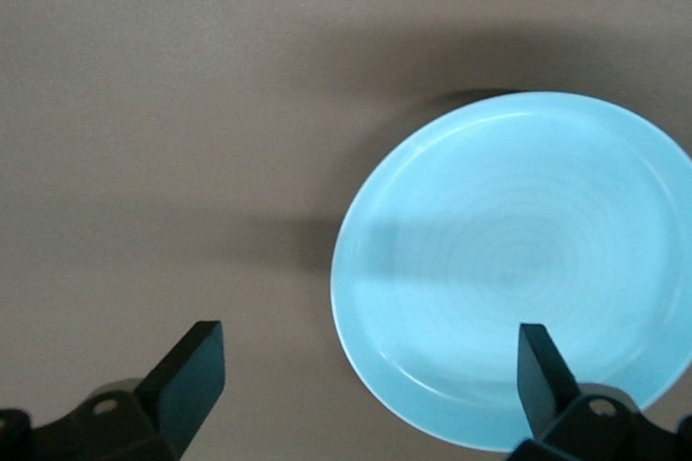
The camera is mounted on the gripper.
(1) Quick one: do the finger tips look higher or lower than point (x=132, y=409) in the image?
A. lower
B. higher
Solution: B
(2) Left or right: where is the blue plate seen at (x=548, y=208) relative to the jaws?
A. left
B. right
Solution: B
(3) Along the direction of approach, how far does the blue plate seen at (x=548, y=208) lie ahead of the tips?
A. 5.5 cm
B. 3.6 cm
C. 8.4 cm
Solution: C
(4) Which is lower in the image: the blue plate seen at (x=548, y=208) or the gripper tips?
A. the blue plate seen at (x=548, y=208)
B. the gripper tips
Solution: B
